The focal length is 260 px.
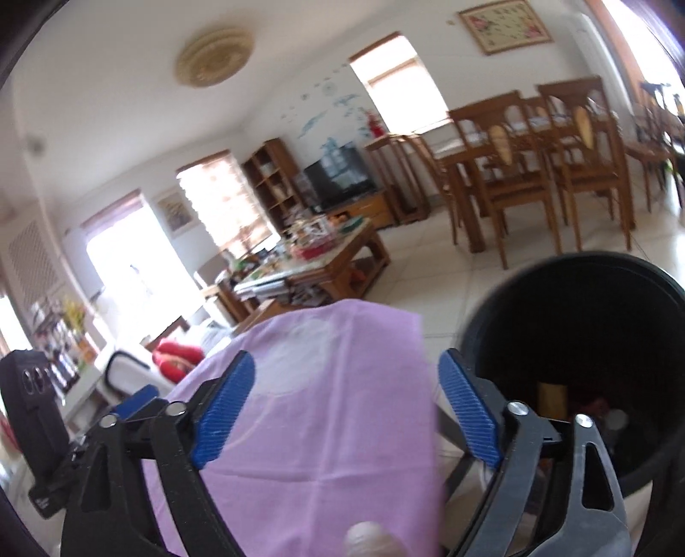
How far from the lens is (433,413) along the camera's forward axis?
0.196m

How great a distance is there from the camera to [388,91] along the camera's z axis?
2.773 metres

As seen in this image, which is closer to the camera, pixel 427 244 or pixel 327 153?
pixel 427 244

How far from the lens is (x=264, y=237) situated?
4.441m

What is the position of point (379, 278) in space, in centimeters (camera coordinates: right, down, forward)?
(33.1, -7.2, 230.1)

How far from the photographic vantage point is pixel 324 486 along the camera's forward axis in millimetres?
178

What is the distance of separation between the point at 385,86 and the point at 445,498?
3.865 meters

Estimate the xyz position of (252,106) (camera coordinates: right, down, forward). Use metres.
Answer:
(-1.518, -3.046, 3.544)

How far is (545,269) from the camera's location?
0.239 meters

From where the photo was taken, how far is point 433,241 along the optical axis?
2408 millimetres

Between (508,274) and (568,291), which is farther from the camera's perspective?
(508,274)

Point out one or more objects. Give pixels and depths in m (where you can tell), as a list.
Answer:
- black trash bin (600, 326)
- yellowish wrapper (552, 401): 0.273 m

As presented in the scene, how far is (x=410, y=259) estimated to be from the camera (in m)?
2.313

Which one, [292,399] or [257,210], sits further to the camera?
[257,210]

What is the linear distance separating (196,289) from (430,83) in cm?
425.1

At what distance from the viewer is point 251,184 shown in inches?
169.06

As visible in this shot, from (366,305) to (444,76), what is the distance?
3.416 meters

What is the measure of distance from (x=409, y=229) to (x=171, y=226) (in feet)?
10.866
